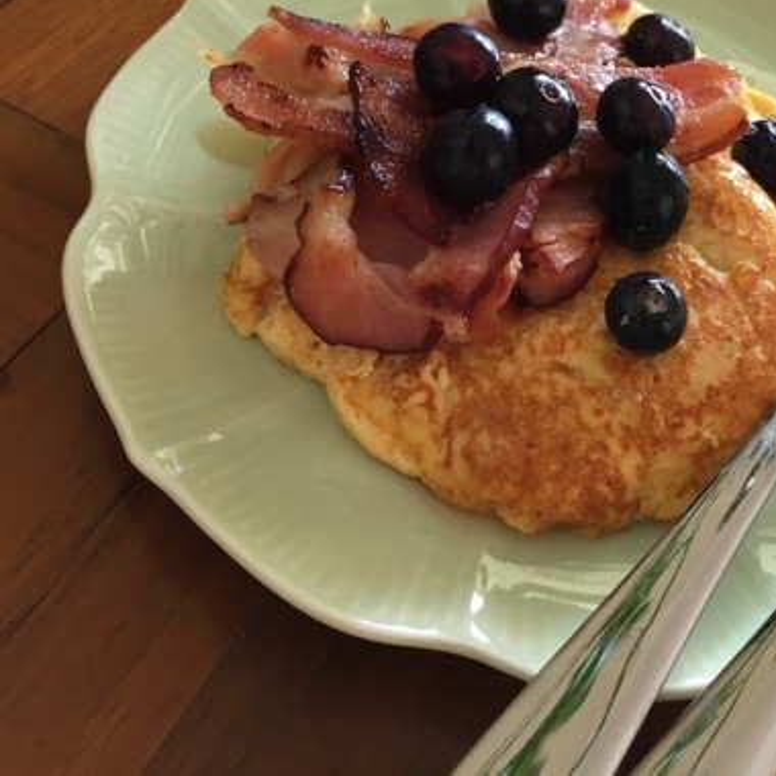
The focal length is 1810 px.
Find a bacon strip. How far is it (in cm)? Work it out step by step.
Pixel: (397, 154)
Opposite edges: (358, 64), (435, 244)
Size in the image = sqrt((435 - 358)^2 + (244 - 64)^2) = 196 px
Actual size: about 3.9 cm
Depth = focal length * actual size / size in the image = 1810 * 3.9 / 196 = 36.0 cm
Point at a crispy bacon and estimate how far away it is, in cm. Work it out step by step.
Pixel: (378, 188)
Opposite edges: (231, 213), (746, 123)
Size in the image = sqrt((746 - 231)^2 + (213 - 123)^2) = 523 px
Actual size: about 10.5 cm
Depth = focal length * actual size / size in the image = 1810 * 10.5 / 523 = 36.3 cm
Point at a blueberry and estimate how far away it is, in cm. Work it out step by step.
Pixel: (468, 158)
Opposite edges: (442, 201), (497, 113)
Size in the image = sqrt((497 - 442)^2 + (201 - 113)^2) = 104 px
Actual size: about 2.0 cm
Depth = focal length * actual size / size in the image = 1810 * 2.0 / 104 = 34.8 cm
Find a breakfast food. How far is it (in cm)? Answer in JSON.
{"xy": [529, 246], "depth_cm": 35.6}
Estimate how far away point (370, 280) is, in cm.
35.2
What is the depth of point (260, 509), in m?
0.337
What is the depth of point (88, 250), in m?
0.373
